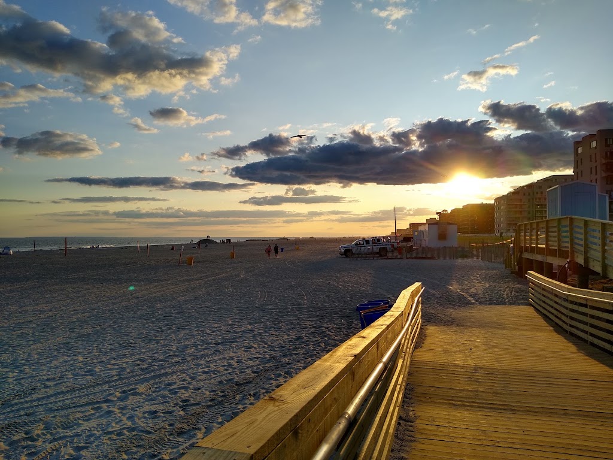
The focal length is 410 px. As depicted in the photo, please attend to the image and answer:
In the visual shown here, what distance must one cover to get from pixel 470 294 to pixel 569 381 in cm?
1097

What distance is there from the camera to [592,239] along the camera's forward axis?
42.2 ft

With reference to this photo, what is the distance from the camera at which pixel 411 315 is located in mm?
7469

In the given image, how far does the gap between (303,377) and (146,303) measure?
1409cm

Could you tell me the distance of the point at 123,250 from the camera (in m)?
74.9

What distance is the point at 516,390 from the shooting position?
5262 mm

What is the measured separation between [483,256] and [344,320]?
27441mm

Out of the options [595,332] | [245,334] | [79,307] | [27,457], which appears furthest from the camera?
[79,307]

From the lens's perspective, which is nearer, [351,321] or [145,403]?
[145,403]

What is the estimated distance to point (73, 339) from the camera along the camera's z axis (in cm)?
993

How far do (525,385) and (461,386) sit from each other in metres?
0.86

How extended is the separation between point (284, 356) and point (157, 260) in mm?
35835

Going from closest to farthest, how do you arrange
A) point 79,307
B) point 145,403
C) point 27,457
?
point 27,457
point 145,403
point 79,307

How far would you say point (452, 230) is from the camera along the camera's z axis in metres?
46.1

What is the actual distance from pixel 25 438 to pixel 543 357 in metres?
7.73

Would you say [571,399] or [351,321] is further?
[351,321]

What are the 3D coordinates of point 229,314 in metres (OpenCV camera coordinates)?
(-2.38, 2.62, 12.68)

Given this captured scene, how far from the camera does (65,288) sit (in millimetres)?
19688

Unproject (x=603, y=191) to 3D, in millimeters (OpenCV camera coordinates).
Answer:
(43096, -5512, 59500)

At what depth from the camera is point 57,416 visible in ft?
18.8

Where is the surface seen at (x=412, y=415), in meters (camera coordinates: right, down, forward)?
(1.18, 2.05, 4.54)

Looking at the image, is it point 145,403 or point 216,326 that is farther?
point 216,326

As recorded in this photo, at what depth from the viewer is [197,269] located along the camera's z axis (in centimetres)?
2950
